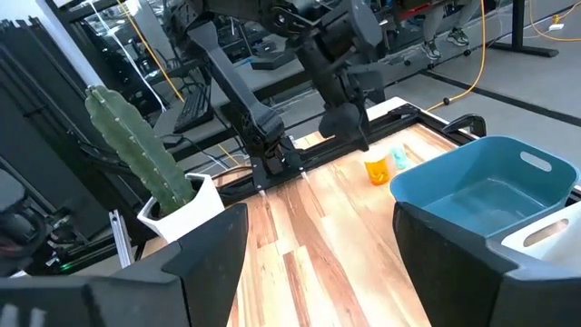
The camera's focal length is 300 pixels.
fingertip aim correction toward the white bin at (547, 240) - right: 274 millimeters, then down: 142 millimeters
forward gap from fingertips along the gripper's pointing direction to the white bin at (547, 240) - 183 millimeters
